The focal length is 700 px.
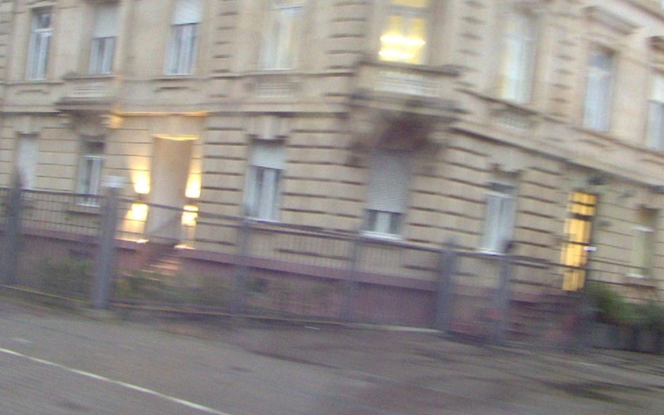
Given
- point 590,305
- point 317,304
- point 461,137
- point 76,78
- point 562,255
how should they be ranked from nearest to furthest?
1. point 317,304
2. point 590,305
3. point 461,137
4. point 562,255
5. point 76,78

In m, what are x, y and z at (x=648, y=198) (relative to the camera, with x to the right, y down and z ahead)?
(9.18, -0.21, 21.00)

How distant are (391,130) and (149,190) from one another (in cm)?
706

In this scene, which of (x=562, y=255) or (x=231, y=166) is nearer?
(x=231, y=166)

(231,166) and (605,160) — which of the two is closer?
(231,166)

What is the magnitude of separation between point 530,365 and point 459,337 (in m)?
3.36

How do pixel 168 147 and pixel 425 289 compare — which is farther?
pixel 168 147

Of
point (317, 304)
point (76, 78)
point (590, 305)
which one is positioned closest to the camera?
point (317, 304)

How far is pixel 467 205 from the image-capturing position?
16.7 meters

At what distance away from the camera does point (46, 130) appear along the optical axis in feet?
69.6

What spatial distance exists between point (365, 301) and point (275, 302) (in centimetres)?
217

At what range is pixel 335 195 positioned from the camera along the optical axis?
1614cm

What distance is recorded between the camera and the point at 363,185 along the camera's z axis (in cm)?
1621

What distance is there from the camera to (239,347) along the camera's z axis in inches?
404

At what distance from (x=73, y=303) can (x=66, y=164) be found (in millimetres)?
10212

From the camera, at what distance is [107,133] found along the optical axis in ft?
65.4

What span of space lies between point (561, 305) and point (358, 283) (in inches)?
241

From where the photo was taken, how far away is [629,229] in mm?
20448

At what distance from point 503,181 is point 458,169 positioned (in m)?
1.81

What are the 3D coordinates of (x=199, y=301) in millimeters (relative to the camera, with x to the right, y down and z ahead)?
(-2423, 1643, 12517)

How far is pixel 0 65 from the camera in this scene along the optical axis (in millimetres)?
22267

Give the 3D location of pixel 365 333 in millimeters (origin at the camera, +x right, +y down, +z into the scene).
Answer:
(667, 2456, 13978)

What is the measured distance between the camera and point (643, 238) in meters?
21.6
